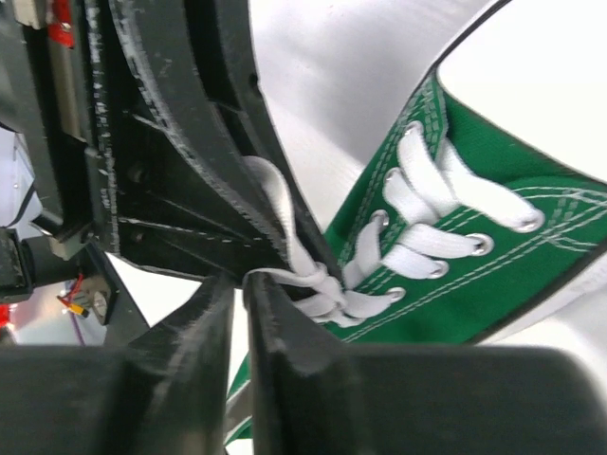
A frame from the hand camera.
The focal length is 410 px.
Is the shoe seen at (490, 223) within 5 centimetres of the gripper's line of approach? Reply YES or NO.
NO

